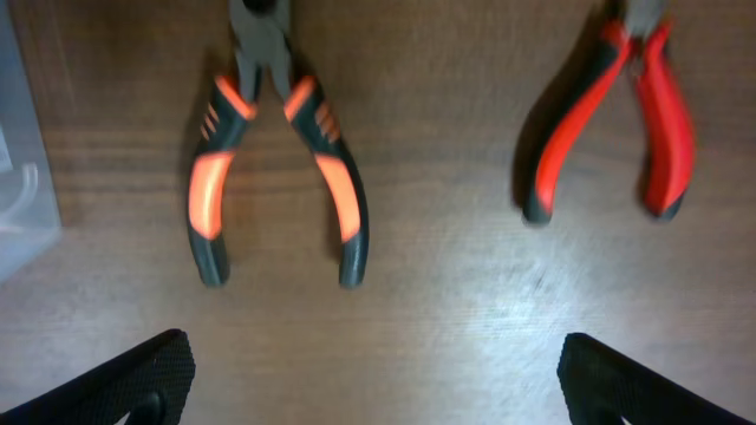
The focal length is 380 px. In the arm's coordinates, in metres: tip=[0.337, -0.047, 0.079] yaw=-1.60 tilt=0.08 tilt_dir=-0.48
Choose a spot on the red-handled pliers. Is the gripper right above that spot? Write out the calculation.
Red-handled pliers: at (636, 34)
Spot straight below the gripper: (369, 231)
Gap right in the image ≈ 0.100 m
Gap up in the image ≈ 0.078 m
Image right, in the arm's axes = (cos(yaw), sin(yaw)) = (cos(-1.60), sin(-1.60)) = (-0.029, -1.000)
Image up, in the arm's axes = (-sin(yaw), cos(yaw)) = (1.000, -0.029)
Move = gap right × image right + gap up × image up = 0.100 × (-0.029, -1.000) + 0.078 × (1.000, -0.029) = (0.075, -0.102) m
Goal = tip + move = (0.337, -0.047) + (0.075, -0.102) = (0.412, -0.149) m
Distance to move = √(0.075² + (-0.102)²) = 0.127 m
Lined up (within 0.02 m)? 0.127 ≥ 0.02, so no
